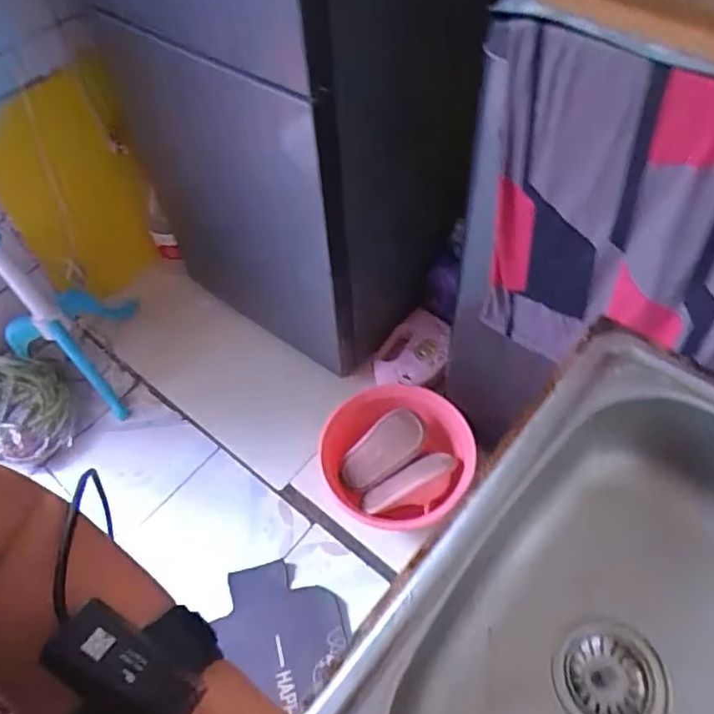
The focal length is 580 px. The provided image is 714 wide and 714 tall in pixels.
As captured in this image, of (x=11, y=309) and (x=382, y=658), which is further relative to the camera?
(x=11, y=309)

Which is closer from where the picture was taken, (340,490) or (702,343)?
(702,343)

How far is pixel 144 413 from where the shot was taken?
136.6cm

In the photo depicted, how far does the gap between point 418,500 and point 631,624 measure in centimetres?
56.5

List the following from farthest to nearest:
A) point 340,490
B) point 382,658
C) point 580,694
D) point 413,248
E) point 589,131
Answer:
point 413,248 > point 340,490 > point 589,131 > point 580,694 > point 382,658

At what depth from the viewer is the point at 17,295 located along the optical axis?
120.5 cm

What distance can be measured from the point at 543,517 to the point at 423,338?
759 millimetres

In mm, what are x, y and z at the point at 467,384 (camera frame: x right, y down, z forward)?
(243, 60, 1276)

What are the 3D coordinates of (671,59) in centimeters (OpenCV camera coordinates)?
(28.9, -27.4, 53.5)

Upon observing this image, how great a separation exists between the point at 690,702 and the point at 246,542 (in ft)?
2.77

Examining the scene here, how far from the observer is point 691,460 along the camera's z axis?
59.4 cm

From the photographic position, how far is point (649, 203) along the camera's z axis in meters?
0.64

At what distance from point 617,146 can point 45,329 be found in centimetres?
115.7

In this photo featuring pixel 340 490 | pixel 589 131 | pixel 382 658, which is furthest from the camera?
pixel 340 490

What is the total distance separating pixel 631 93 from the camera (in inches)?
23.09

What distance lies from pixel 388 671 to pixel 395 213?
0.91m

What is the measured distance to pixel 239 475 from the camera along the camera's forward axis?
50.00 inches

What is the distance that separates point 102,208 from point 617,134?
1.20 metres

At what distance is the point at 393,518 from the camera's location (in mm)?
1143

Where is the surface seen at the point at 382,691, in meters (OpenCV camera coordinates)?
(0.020, 0.264, 0.456)

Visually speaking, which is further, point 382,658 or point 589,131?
point 589,131

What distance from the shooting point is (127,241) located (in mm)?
1463

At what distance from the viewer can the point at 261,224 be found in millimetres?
1331
